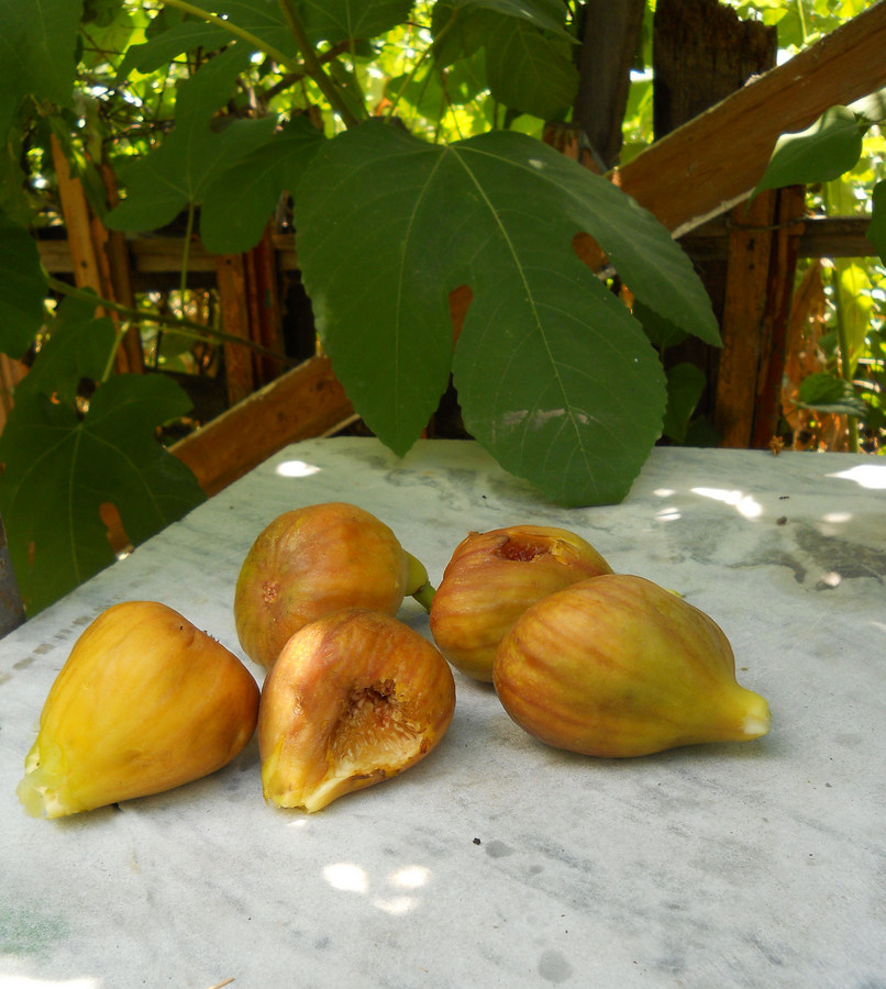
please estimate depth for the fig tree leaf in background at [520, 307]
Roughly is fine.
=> Estimated at 523 millimetres.
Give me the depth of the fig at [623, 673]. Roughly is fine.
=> It's about 376 millimetres away.
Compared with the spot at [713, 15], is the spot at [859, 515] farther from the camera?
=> nope
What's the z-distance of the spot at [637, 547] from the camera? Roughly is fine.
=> It's 511 millimetres away.
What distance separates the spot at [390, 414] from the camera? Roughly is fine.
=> 534 millimetres from the camera.
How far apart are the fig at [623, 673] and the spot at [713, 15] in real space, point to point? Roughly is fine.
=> 448 millimetres
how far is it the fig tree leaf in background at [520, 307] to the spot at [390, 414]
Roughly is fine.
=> 60 millimetres
